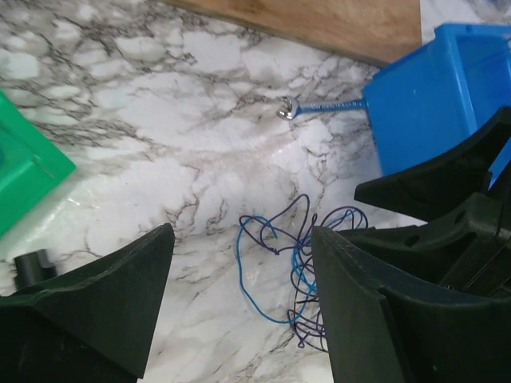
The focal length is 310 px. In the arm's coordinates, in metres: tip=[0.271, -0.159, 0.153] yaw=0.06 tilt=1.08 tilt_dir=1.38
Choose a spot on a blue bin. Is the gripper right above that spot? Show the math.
Blue bin: at (428, 101)
Where the gripper would land: (185, 238)
Error right in the picture: about 0.205 m
Error up in the picture: about 0.127 m
Picture right, in the arm's axes = (cos(yaw), sin(yaw)) = (cos(0.06), sin(0.06)) = (0.998, 0.060)
Picture up, in the arm's axes = (-sin(yaw), cos(yaw)) = (-0.060, 0.998)
Move = error right * picture right + error up * picture up = 0.205 * (0.998, 0.060) + 0.127 * (-0.060, 0.998) = (0.197, 0.139) m
Goal = tip + move = (0.271, -0.159) + (0.197, 0.139) = (0.468, -0.020) m
Length of the move = sqrt(0.197^2 + 0.139^2) = 0.241 m
Lined up (within 0.02 m)? 0.241 >= 0.02, so no
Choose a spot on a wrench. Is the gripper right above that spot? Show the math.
Wrench: at (291, 108)
Where the gripper would land: (185, 238)
Error right in the picture: about 0.103 m
Error up in the picture: about 0.135 m
Picture right, in the arm's axes = (cos(yaw), sin(yaw)) = (cos(0.06), sin(0.06)) = (0.998, 0.060)
Picture up, in the arm's axes = (-sin(yaw), cos(yaw)) = (-0.060, 0.998)
Move = error right * picture right + error up * picture up = 0.103 * (0.998, 0.060) + 0.135 * (-0.060, 0.998) = (0.095, 0.141) m
Goal = tip + move = (0.271, -0.159) + (0.095, 0.141) = (0.366, -0.018) m
Length of the move = sqrt(0.095^2 + 0.141^2) = 0.170 m
Lined up (within 0.02 m)? 0.170 >= 0.02, so no
